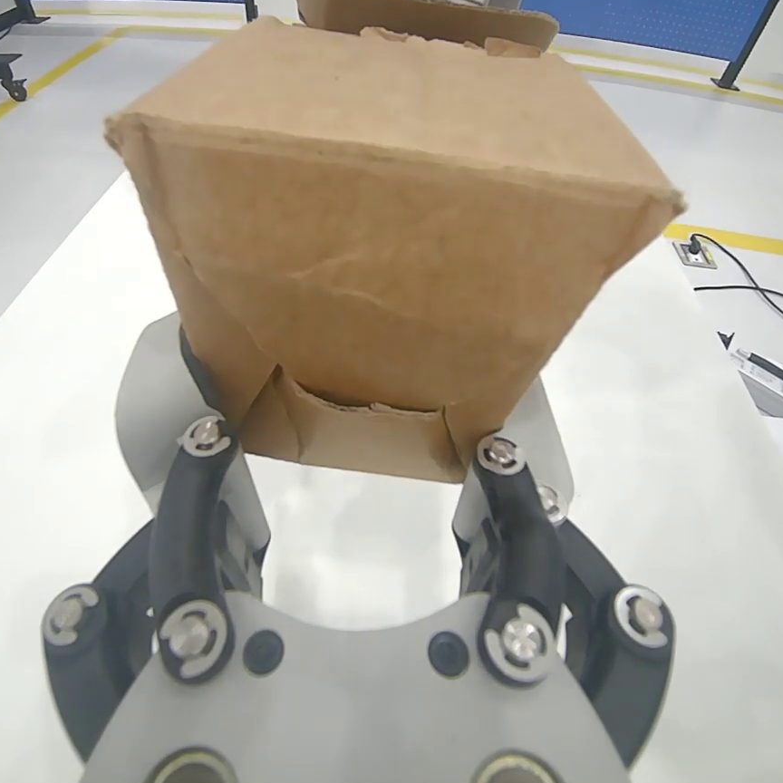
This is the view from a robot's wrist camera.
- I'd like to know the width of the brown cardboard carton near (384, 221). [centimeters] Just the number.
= 9.3
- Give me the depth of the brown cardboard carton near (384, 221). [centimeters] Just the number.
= 6.2
